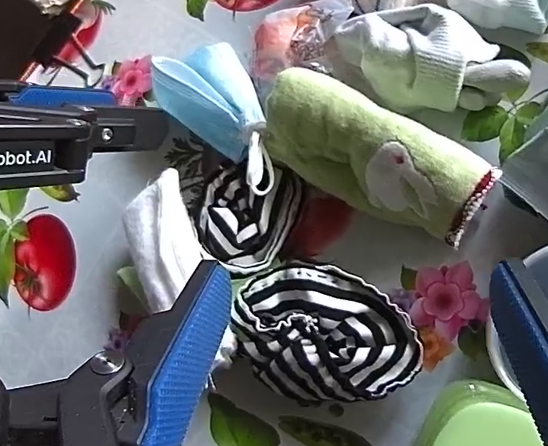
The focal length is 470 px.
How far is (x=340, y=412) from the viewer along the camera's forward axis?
23.0cm

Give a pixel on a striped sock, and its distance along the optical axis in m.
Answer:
(326,340), 0.208 m

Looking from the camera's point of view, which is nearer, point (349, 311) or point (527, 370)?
point (527, 370)

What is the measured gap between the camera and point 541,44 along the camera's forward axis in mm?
229

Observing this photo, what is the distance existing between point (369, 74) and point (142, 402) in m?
0.20

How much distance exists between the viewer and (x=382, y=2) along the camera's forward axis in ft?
0.77

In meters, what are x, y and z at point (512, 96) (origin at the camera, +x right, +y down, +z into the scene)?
(0.133, -0.068, 0.231)

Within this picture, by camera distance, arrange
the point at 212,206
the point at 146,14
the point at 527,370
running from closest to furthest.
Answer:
the point at 527,370 < the point at 212,206 < the point at 146,14

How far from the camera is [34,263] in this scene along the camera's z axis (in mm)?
308

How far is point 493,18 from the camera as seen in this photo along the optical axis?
0.22m

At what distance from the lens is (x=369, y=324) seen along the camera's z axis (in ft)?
0.70

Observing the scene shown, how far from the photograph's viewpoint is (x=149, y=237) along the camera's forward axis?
24.3 centimetres

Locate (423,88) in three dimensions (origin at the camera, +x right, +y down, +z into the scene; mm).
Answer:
(71, -64, 209)

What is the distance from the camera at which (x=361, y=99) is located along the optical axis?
20.2cm

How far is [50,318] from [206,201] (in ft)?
0.49

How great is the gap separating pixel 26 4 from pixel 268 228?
35.9 centimetres

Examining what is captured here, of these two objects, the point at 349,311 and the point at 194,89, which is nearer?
the point at 349,311

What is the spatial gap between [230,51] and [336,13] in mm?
71
